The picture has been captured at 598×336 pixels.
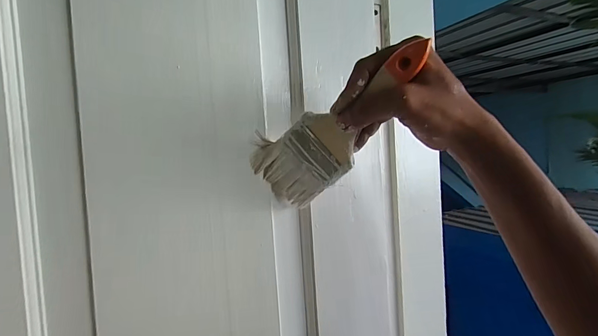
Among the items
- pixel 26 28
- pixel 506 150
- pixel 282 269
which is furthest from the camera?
pixel 282 269

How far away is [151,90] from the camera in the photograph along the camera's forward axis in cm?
33.9

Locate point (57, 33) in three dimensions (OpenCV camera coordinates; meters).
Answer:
(-0.218, -0.122, 0.308)

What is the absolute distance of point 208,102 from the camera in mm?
358

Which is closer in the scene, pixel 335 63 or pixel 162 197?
pixel 162 197

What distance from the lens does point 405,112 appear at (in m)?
0.275

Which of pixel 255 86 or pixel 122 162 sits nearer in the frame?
pixel 122 162

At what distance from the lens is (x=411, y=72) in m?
0.281

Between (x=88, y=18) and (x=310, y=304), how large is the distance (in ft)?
1.254

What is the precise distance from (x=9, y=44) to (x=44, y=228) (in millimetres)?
164

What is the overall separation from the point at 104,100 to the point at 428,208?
1.471ft

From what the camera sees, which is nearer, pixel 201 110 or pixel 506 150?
pixel 506 150

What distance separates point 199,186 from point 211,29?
16.5cm

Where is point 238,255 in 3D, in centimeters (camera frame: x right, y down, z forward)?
(-6.6, 9.6, 37.4)

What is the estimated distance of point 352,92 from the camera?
0.998ft

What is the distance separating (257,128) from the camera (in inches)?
14.97

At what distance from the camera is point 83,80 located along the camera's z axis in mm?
317

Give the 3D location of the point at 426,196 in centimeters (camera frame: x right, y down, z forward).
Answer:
(19.3, 4.4, 51.7)

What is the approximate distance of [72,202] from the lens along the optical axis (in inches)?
12.44

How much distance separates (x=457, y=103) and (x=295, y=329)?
31.1 cm

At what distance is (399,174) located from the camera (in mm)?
492

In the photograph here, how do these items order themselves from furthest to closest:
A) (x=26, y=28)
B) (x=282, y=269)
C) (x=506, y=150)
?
(x=282, y=269), (x=26, y=28), (x=506, y=150)
